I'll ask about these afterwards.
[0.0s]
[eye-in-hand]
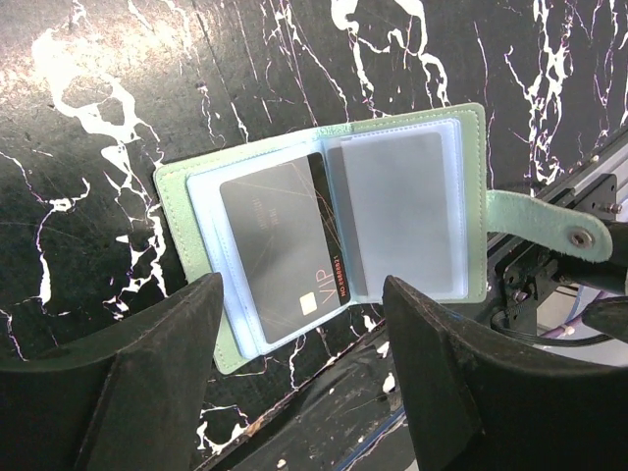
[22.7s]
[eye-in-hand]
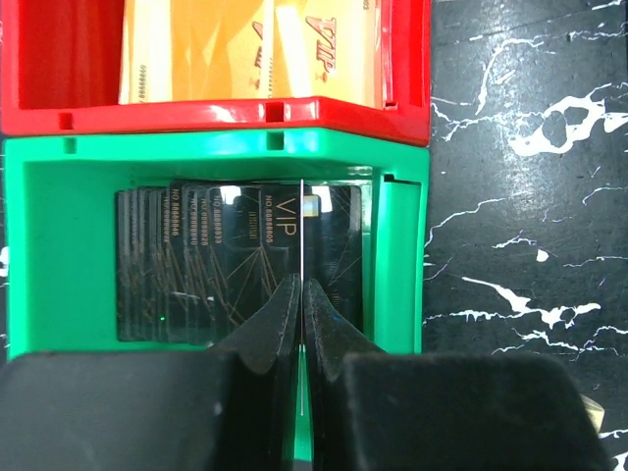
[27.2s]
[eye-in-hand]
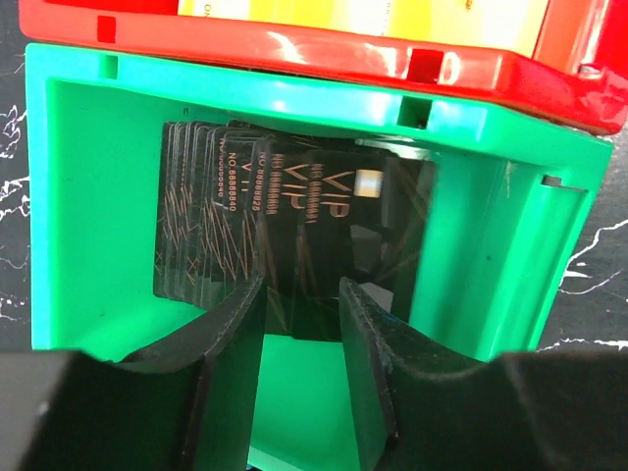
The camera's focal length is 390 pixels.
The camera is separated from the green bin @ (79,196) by 139 mm.
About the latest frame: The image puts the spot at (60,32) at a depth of 112 mm.
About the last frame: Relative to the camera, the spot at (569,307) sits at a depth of 156 mm.
